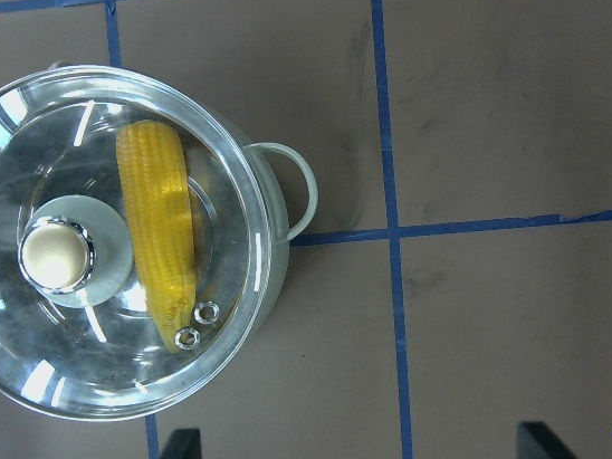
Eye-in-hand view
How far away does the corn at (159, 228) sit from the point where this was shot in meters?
0.392 meters
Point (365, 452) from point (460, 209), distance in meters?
0.249 meters
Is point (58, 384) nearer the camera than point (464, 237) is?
yes
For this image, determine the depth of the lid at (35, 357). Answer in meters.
0.380 meters
